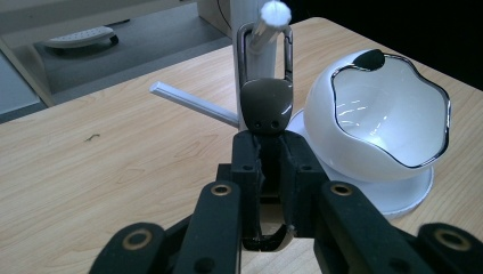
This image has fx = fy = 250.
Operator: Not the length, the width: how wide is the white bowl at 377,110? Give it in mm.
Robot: 136 millimetres
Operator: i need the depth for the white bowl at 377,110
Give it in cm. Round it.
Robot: 29 centimetres
